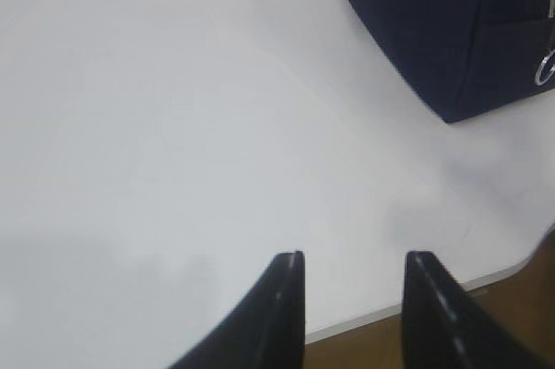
**what's the side-to-side gap from the fingers to the lunch bag at (472, 6)
[meters] Reply in plain English.**
The left/right gap between the gripper fingers and the lunch bag at (472, 6) measures 0.078 m right.

**Based on the wrist camera, what up or down move of the end effector aligns it with the lunch bag at (472, 6) in meters? Reply in plain English.**
Looking through the wrist camera, the vertical separation between the gripper's forward line and the lunch bag at (472, 6) is 0.037 m up.

**how far forward along the tool axis is the lunch bag at (472, 6) relative to the finger tips
[meters] Reply in plain English.**
Along the tool axis, the lunch bag at (472, 6) sits beyond the tool tip by 0.245 m.

